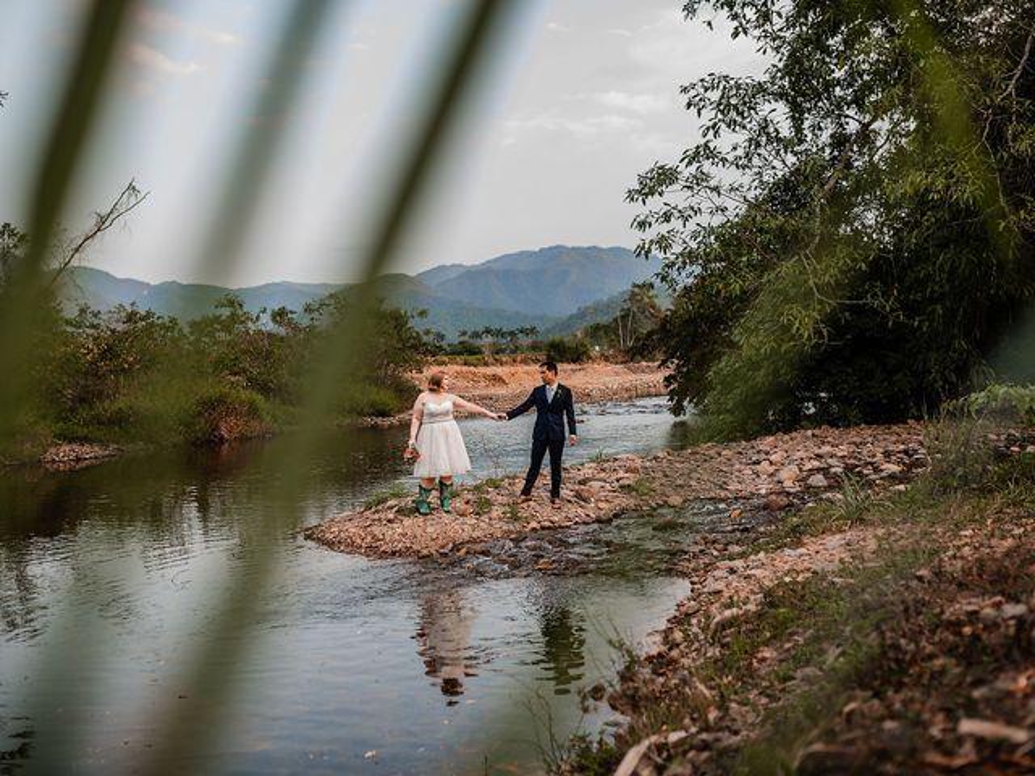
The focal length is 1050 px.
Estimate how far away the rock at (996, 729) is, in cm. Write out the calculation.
Endpoints: (957, 724), (1034, 736)
True size ≈ 16.5 cm
Size in pixels = √((1034 - 957)² + (736 - 724)²) = 78 px
Depth = focal length × true size / size in pixels = 1050 × 16.5 / 78 = 222.1 cm
